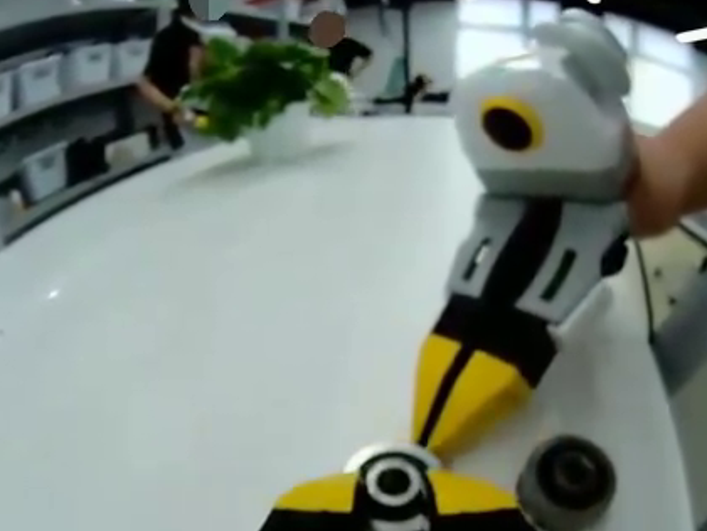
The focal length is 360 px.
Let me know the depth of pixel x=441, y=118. 1.453 m
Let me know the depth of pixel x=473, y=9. 3.697 m
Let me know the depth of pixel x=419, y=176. 0.560 m
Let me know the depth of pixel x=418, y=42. 4.104 m
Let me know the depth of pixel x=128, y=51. 1.548 m
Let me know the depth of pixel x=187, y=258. 0.350 m
